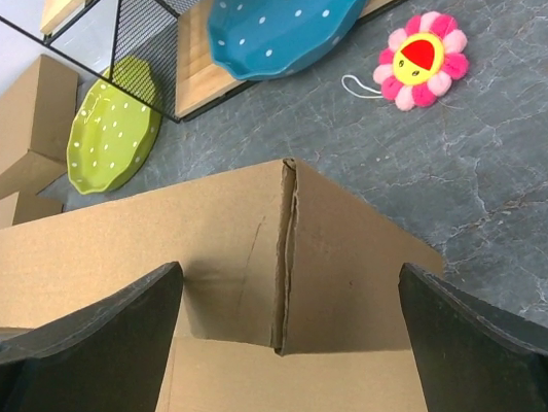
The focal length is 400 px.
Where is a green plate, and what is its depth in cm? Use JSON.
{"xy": [115, 128], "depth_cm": 54.9}
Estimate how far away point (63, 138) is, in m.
0.617
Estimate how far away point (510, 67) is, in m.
0.276
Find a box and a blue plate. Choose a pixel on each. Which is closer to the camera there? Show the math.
Box: pixel (291, 262), depth ≈ 13.1 cm
Blue plate: pixel (278, 19), depth ≈ 38.8 cm
Depths: 13.1 < 38.8
Closer: box
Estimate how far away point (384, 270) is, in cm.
19.3
